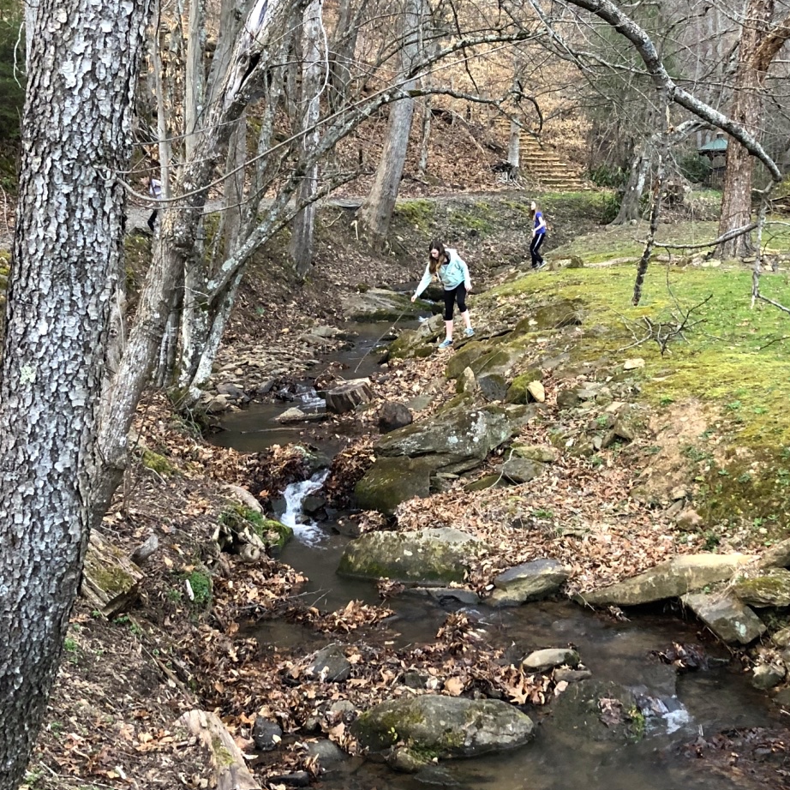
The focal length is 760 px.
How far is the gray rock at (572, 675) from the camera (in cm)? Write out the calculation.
Edge pixels: (553, 675), (591, 673)
Physical span: about 27.8 cm
Span in pixels = sqrt((591 - 553)^2 + (675 - 673)^2) = 38 px
Depth = focal length * physical span / span in pixels = 760 * 27.8 / 38 = 556.0 cm
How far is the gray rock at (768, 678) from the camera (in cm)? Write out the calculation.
Edge pixels: (751, 676), (784, 676)
Physical span: about 23.7 cm
Span in pixels = 784 - 751 = 33 px
Depth = focal length * physical span / span in pixels = 760 * 23.7 / 33 = 545.8 cm
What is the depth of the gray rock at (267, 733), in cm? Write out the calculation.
Edge pixels: (266, 717), (266, 750)
Physical span: about 22.1 cm
Span in pixels = 750 - 717 = 33 px
Depth = focal length * physical span / span in pixels = 760 * 22.1 / 33 = 509.0 cm
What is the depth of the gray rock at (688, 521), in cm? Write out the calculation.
Edge pixels: (674, 519), (702, 519)
Physical span: about 26.0 cm
Span in pixels = 702 - 674 = 28 px
Depth = focal length * physical span / span in pixels = 760 * 26.0 / 28 = 705.7 cm
